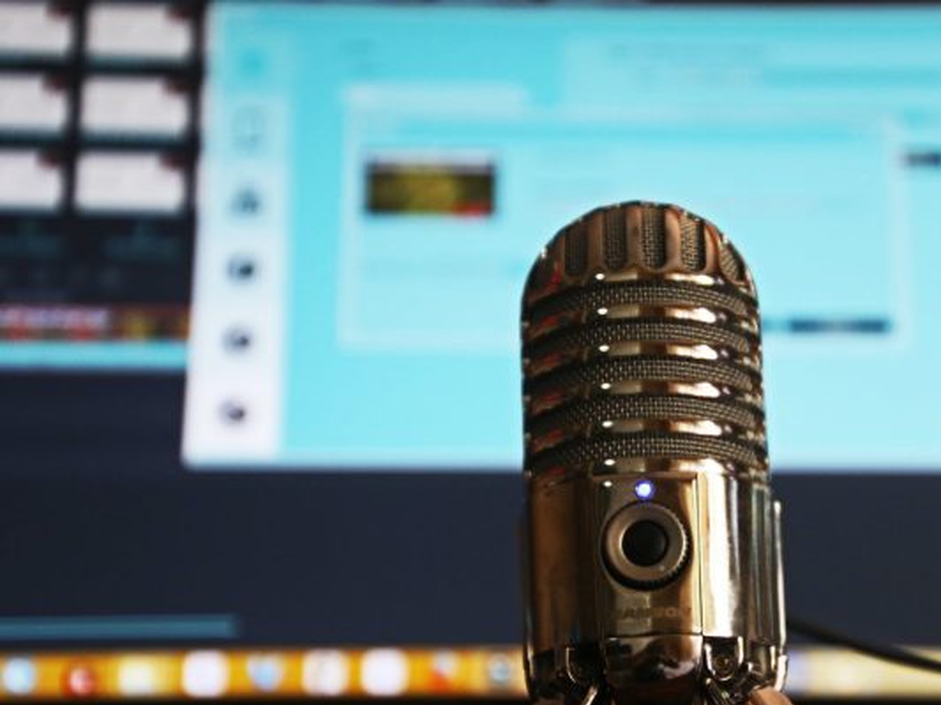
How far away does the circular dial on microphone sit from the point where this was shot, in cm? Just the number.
44.8
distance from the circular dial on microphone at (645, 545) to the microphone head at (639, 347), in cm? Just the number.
4.0
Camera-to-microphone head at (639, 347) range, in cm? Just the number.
45.4
